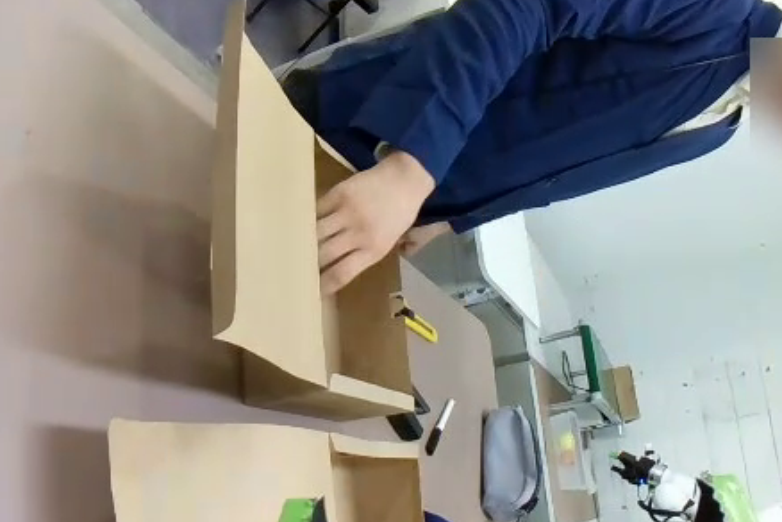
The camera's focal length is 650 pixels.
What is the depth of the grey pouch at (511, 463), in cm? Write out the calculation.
Actual size ≈ 20.8 cm
Edges: (511, 408), (511, 521)
Apparent size = 521 - 408 = 113 px
Depth = focal length · actual size / apparent size = 650 · 20.8 / 113 = 119.6 cm
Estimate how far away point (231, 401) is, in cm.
51.1
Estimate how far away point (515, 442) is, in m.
1.165
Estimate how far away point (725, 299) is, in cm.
376.4
